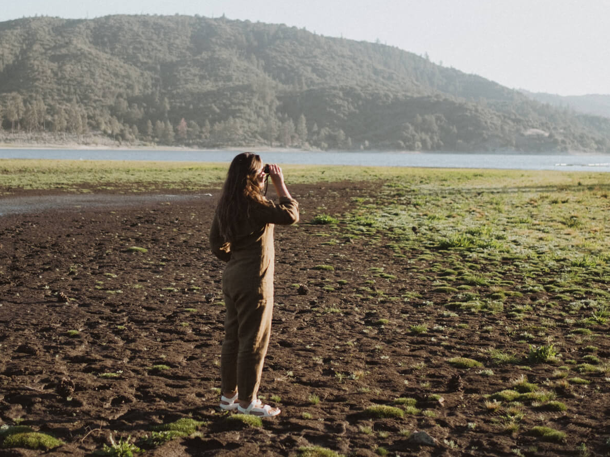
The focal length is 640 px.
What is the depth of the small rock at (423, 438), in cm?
477.0
